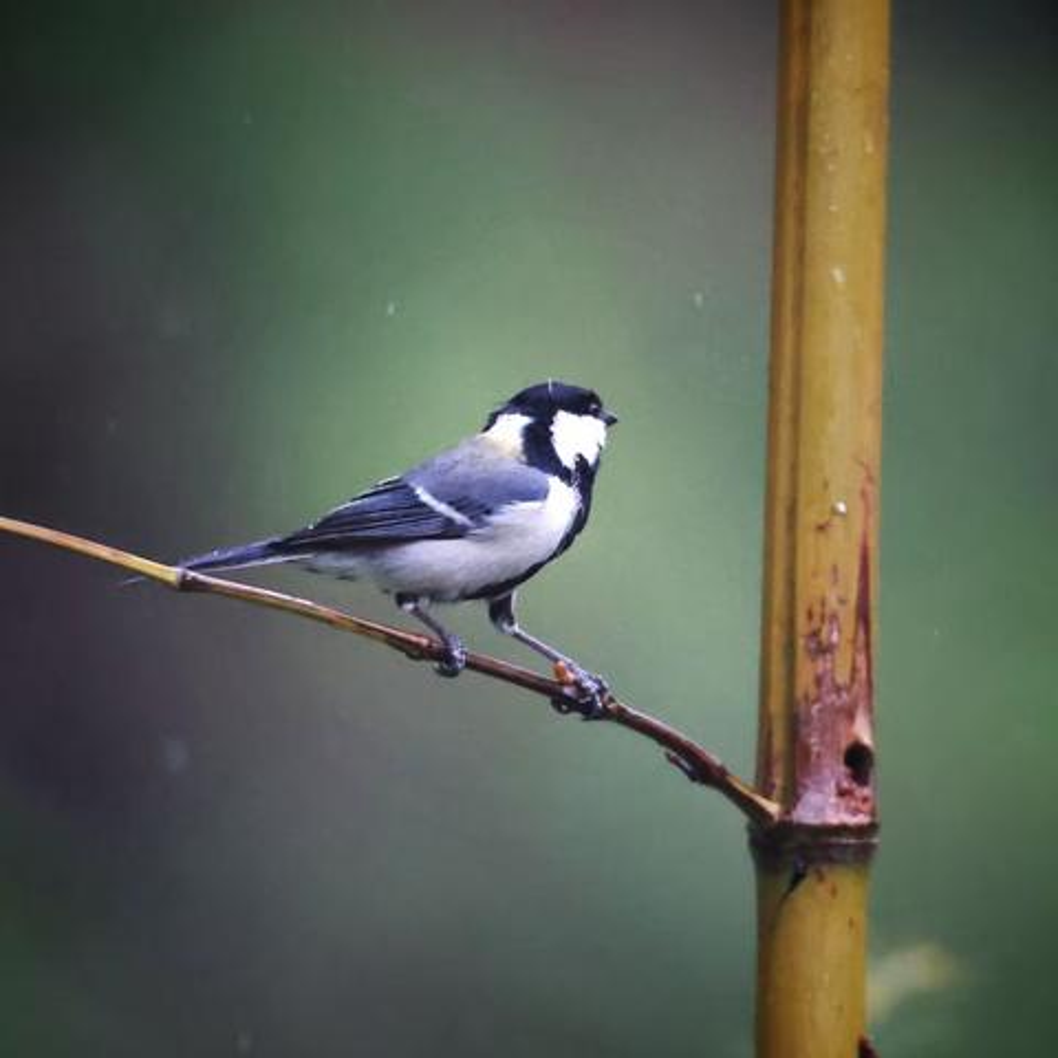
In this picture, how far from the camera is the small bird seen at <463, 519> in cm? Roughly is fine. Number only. 79
